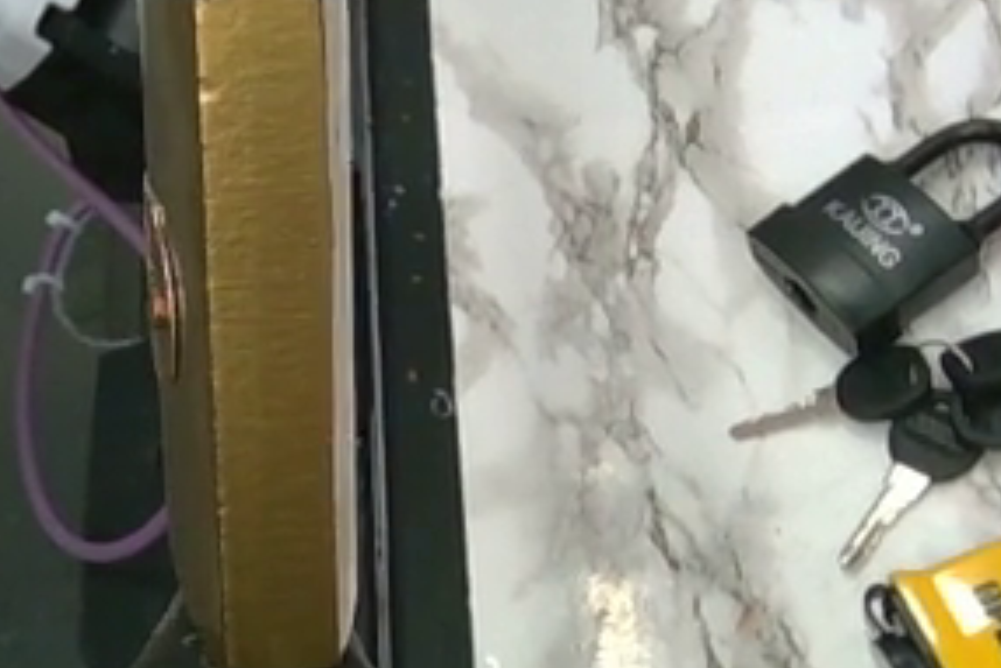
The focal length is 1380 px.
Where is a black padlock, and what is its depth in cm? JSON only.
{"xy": [866, 250], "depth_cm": 42.7}
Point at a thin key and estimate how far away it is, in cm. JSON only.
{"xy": [929, 456], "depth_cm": 41.3}
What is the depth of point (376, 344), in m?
0.54
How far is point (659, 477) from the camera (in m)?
0.46
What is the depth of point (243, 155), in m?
0.09
